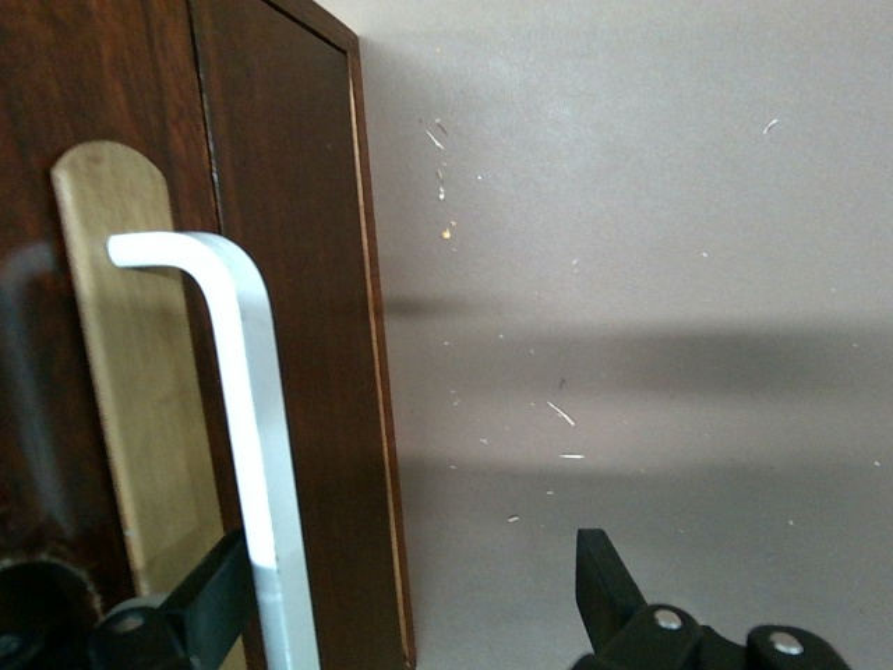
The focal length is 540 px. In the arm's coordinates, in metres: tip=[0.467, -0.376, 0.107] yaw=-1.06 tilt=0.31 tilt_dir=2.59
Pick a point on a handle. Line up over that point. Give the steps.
Handle: pixel (258, 462)
Going straight down, the gripper lands at: (492, 411)
Offset right in the picture ≈ -0.022 m
Offset up in the picture ≈ 0.045 m (as if seen from straight overhead; perspective puts the point's pixel below the landing spot)
Picture right, in the arm's axes = (cos(yaw), sin(yaw)) = (cos(-1.06), sin(-1.06)) = (0.489, -0.872)
Picture up, in the arm's axes = (-sin(yaw), cos(yaw)) = (0.872, 0.489)
Move = offset right · picture right + offset up · picture up = -0.022 · (0.489, -0.872) + 0.045 · (0.872, 0.489) = (0.028, 0.041) m
Goal = tip + move = (0.467, -0.376) + (0.028, 0.041) = (0.495, -0.335) m
Length of the move = √(0.028² + 0.041²) = 0.050 m
Lined up to begin with (within 0.02 m)? 0.050 ≥ 0.02, so no
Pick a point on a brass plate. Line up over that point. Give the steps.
Brass plate: pixel (133, 392)
Going straight down, the gripper lands at: (492, 411)
Offset right in the picture ≈ -0.055 m
Offset up in the picture ≈ 0.059 m
Picture right, in the arm's axes = (cos(yaw), sin(yaw)) = (cos(-1.06), sin(-1.06)) = (0.489, -0.872)
Picture up, in the arm's axes = (-sin(yaw), cos(yaw)) = (0.872, 0.489)
Move = offset right · picture right + offset up · picture up = -0.055 · (0.489, -0.872) + 0.059 · (0.872, 0.489) = (0.025, 0.077) m
Goal = tip + move = (0.467, -0.376) + (0.025, 0.077) = (0.492, -0.299) m
Length of the move = √(0.025² + 0.077²) = 0.081 m
Lined up to begin with (within 0.02 m)? 0.081 ≥ 0.02, so no
